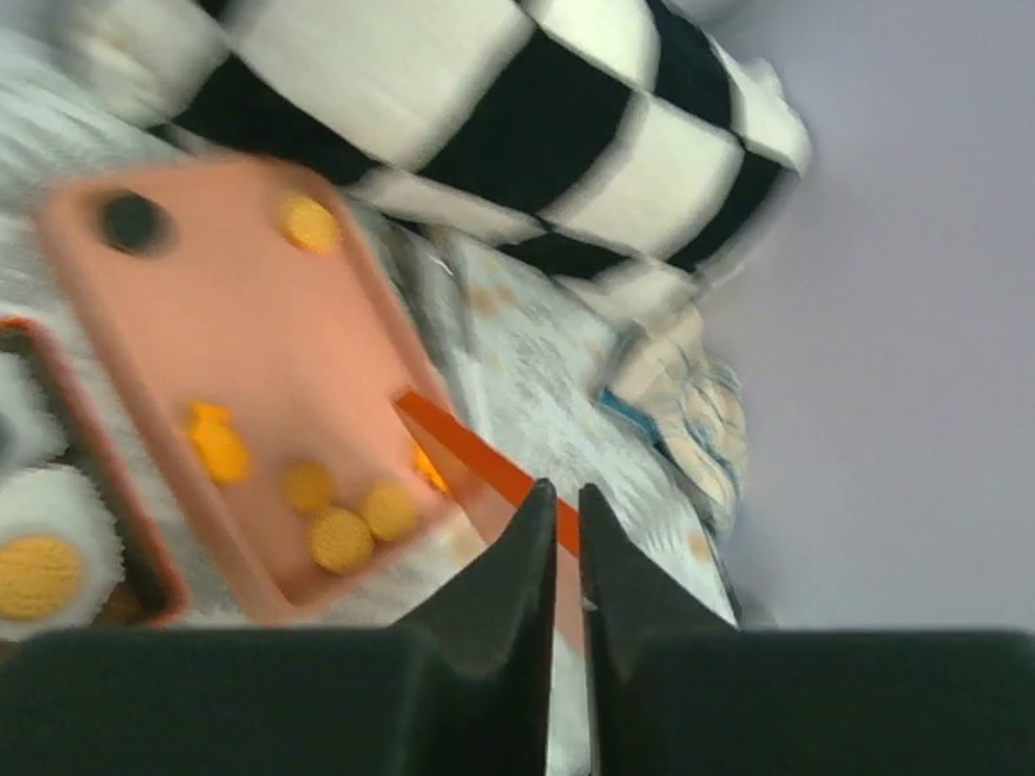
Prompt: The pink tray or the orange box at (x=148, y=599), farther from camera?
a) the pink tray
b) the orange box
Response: a

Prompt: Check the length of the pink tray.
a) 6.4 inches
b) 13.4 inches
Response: b

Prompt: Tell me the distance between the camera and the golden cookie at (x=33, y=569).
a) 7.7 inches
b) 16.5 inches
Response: b

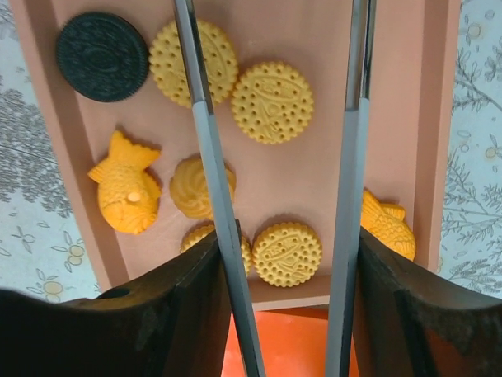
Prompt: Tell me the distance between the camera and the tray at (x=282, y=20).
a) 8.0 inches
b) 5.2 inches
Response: a

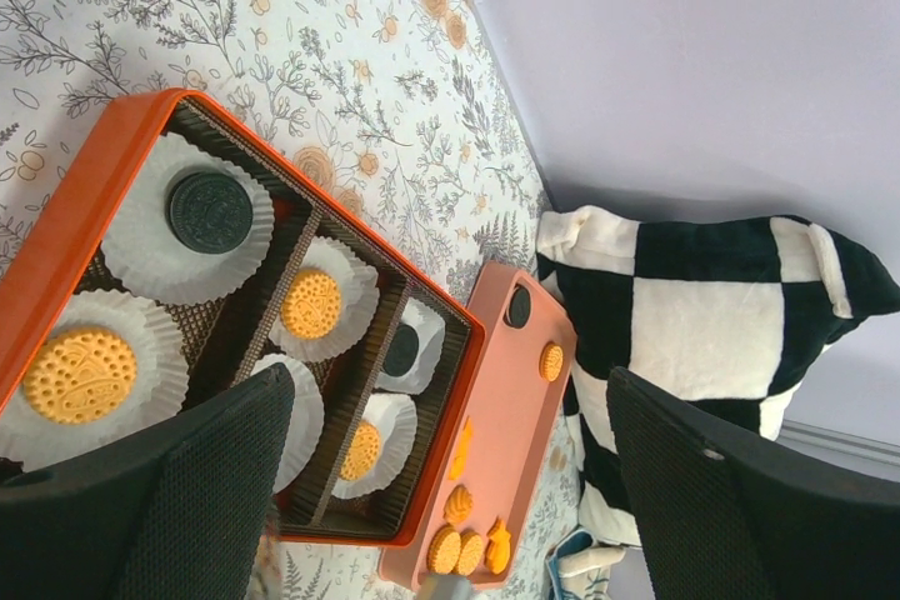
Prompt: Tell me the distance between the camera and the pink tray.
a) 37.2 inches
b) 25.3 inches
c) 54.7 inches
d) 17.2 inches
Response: b

